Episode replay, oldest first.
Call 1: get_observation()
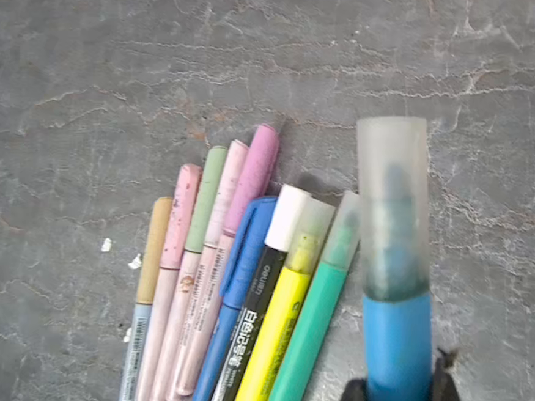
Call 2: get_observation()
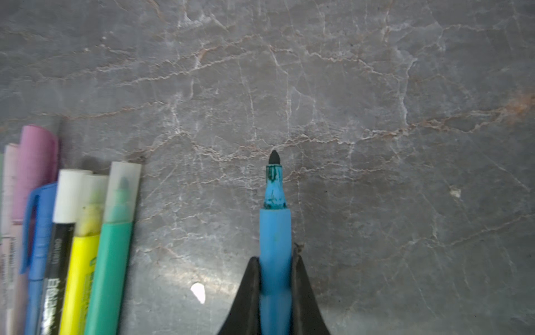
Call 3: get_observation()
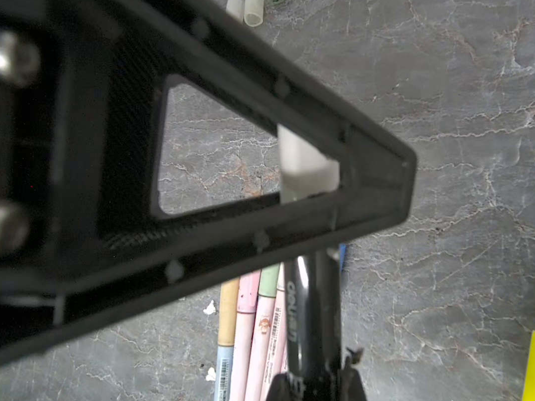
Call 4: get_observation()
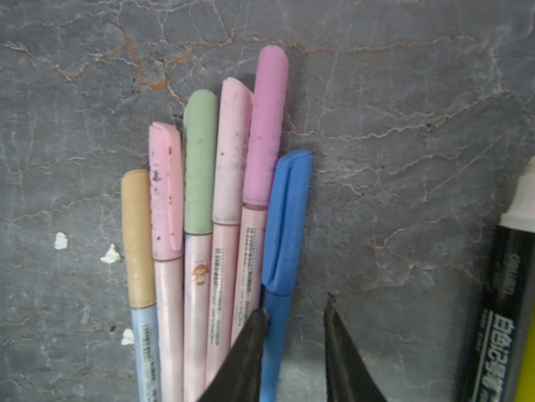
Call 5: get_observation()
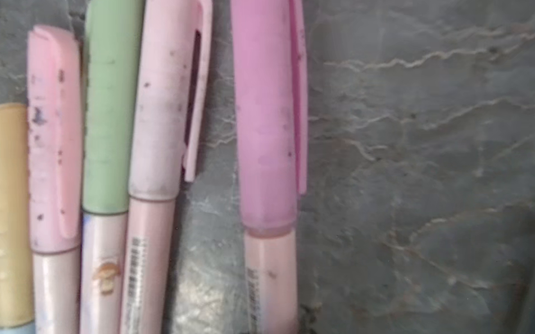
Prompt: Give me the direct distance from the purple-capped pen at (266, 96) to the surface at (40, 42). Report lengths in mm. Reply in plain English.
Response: Somewhere around 64 mm.

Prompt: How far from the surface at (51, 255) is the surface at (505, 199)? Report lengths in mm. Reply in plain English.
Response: Looks like 122 mm.

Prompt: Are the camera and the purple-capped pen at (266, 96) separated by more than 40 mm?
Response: yes

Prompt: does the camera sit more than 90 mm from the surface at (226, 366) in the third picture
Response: yes

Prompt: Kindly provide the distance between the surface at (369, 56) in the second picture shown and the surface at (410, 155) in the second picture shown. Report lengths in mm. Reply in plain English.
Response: About 62 mm.

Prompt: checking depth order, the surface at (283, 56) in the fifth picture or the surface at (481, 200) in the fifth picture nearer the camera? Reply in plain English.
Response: The surface at (283, 56) in the fifth picture, by the look of it.

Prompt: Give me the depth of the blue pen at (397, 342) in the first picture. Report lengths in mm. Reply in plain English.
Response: Approximately 82 mm.

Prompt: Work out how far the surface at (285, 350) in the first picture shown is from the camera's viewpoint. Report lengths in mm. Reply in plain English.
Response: About 222 mm.

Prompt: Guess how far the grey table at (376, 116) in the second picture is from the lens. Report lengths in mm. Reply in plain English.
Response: Around 115 mm.

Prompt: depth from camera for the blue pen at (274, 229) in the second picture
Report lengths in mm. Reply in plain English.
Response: The blue pen at (274, 229) in the second picture sits about 86 mm away.

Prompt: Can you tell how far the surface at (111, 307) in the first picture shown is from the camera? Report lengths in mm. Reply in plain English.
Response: Somewhere near 308 mm.

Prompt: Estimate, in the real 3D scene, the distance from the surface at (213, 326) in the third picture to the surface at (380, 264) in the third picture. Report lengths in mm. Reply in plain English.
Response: About 126 mm apart.

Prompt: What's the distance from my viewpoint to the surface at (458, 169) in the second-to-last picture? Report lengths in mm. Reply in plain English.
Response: Its depth is about 89 mm.

